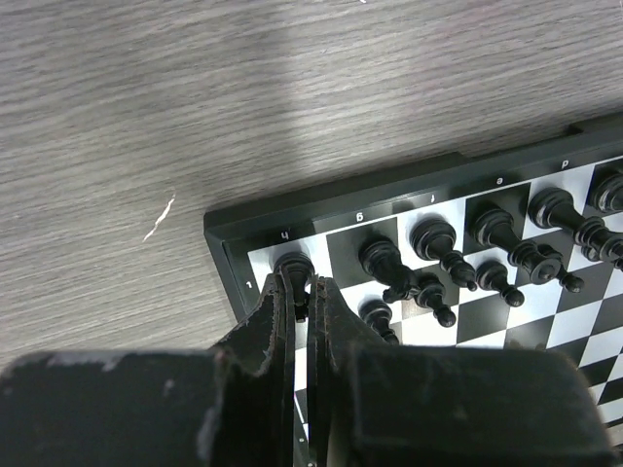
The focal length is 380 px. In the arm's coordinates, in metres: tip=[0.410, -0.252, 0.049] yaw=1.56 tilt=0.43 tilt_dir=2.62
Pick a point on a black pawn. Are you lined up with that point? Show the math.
Black pawn: pixel (492, 274)
Where the gripper would land: (296, 262)
Error right in the picture ≈ 0.094 m
Error up in the picture ≈ -0.016 m
Picture right, in the arm's axes = (cos(yaw), sin(yaw)) = (cos(1.56), sin(1.56)) = (0.011, 1.000)
Picture up, in the arm's axes = (-sin(yaw), cos(yaw)) = (-1.000, 0.011)
Move = error right × picture right + error up × picture up = 0.094 × (0.011, 1.000) + (-0.016) × (-1.000, 0.011) = (0.017, 0.094) m
New position = tip + move = (0.410, -0.252) + (0.017, 0.094) = (0.427, -0.158) m
Distance to move = √(0.017² + 0.094²) = 0.096 m
Lined up (within 0.02 m)? 0.096 ≥ 0.02, so no
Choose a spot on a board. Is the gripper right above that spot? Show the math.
Board: pixel (325, 221)
Where the gripper would land: (296, 262)
Error right in the picture ≈ 0.013 m
Error up in the picture ≈ 0.018 m
Picture right, in the arm's axes = (cos(yaw), sin(yaw)) = (cos(1.56), sin(1.56)) = (0.011, 1.000)
Picture up, in the arm's axes = (-sin(yaw), cos(yaw)) = (-1.000, 0.011)
Move = error right × picture right + error up × picture up = 0.013 × (0.011, 1.000) + 0.018 × (-1.000, 0.011) = (-0.018, 0.013) m
New position = tip + move = (0.410, -0.252) + (-0.018, 0.013) = (0.392, -0.239) m
Distance to move = √((-0.018)² + 0.013²) = 0.022 m
Lined up (within 0.02 m)? 0.022 ≥ 0.02, so no
